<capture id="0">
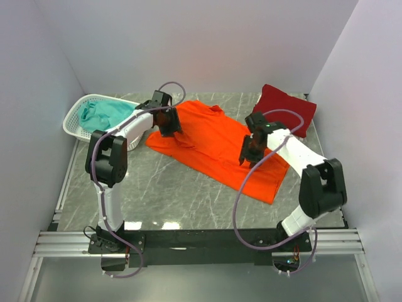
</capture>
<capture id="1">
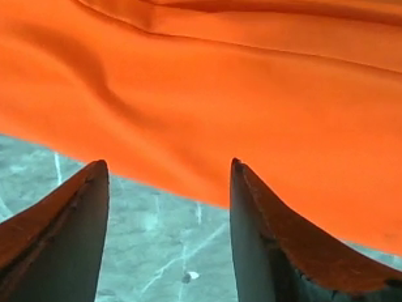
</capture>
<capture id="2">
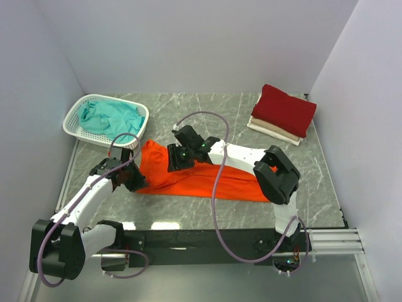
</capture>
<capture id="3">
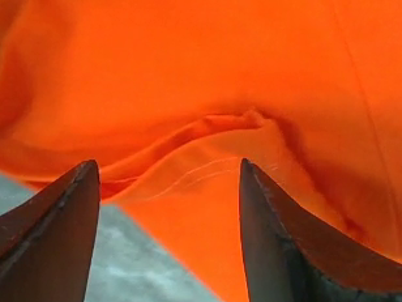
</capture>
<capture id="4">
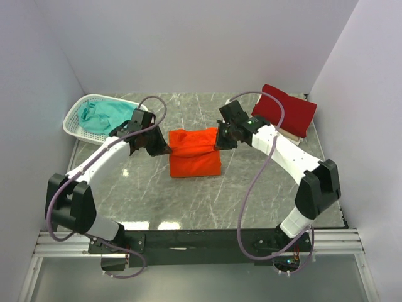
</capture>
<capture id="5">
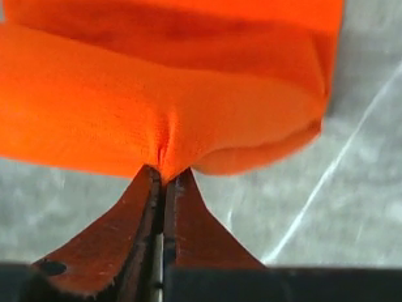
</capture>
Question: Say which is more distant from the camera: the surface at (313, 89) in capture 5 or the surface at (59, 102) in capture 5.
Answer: That would be the surface at (313, 89) in capture 5.

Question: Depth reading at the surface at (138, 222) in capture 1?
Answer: 0.289 metres or so.

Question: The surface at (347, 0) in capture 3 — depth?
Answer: The depth is 0.156 metres.

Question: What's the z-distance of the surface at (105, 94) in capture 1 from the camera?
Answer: The depth is 0.215 metres.

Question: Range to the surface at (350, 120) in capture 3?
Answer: About 0.167 metres from the camera.

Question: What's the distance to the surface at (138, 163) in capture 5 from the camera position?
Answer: Roughly 0.156 metres.

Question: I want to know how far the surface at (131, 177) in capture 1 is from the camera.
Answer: 0.249 metres.

